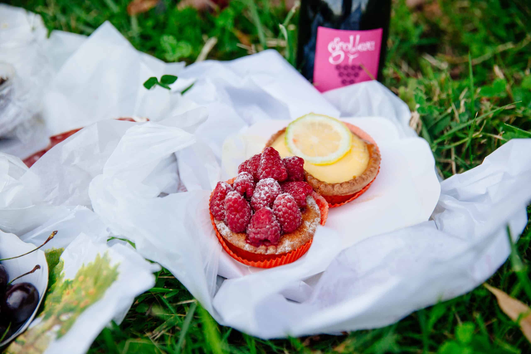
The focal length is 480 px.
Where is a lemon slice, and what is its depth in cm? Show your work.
Position in the image: (318, 139)
Edges: (285, 134), (351, 144)
Span in the image = √((351 - 285)² + (144 - 134)²) = 67 px
Real span ≈ 5.0 cm
Distance = focal length × real span / span in the image = 480 × 5.0 / 67 = 35.8 cm
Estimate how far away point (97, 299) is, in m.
0.27
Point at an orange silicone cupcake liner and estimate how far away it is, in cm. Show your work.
Position in the image: (268, 258)
Edges: (225, 251), (325, 220)
Span in the image = √((325 - 225)² + (251 - 220)²) = 105 px
Real span ≈ 6.9 cm
Distance = focal length × real span / span in the image = 480 × 6.9 / 105 = 31.5 cm
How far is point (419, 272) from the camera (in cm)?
26.5
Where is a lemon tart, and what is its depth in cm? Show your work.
Position in the image: (331, 155)
Edges: (285, 128), (372, 181)
Span in the image = √((372 - 285)² + (181 - 128)²) = 102 px
Real span ≈ 7.5 cm
Distance = focal length × real span / span in the image = 480 × 7.5 / 102 = 35.3 cm
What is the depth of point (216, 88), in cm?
42.3
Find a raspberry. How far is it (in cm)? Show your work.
Position in the image: (286, 212)
Edges: (280, 194), (293, 230)
Span in the image = √((293 - 280)² + (230 - 194)²) = 38 px
Real span ≈ 2.4 cm
Distance = focal length × real span / span in the image = 480 × 2.4 / 38 = 30.3 cm
